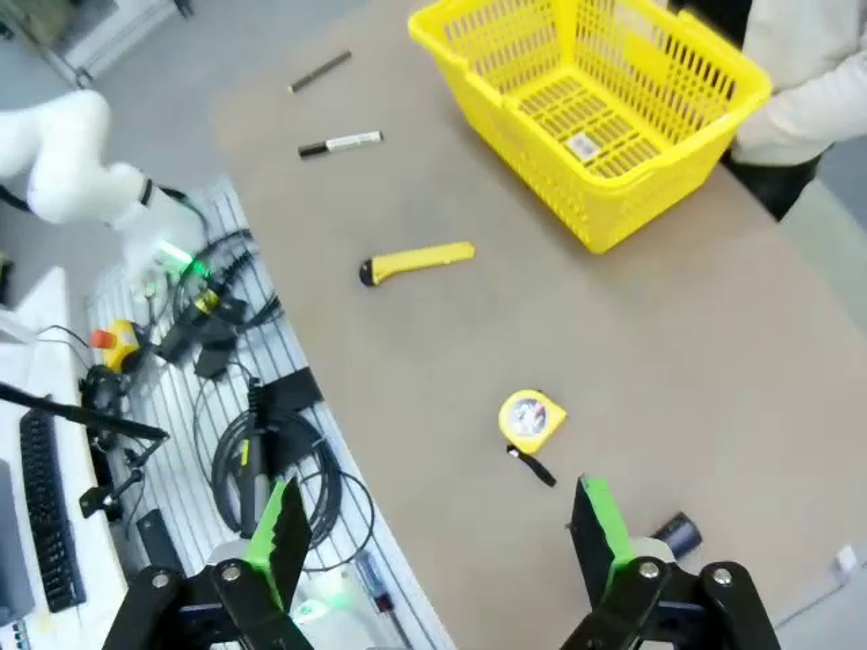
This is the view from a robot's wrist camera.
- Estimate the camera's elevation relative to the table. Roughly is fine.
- approximately 518 millimeters
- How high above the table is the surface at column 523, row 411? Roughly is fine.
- approximately 21 millimeters
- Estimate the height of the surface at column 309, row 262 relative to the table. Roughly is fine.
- approximately 0 millimeters
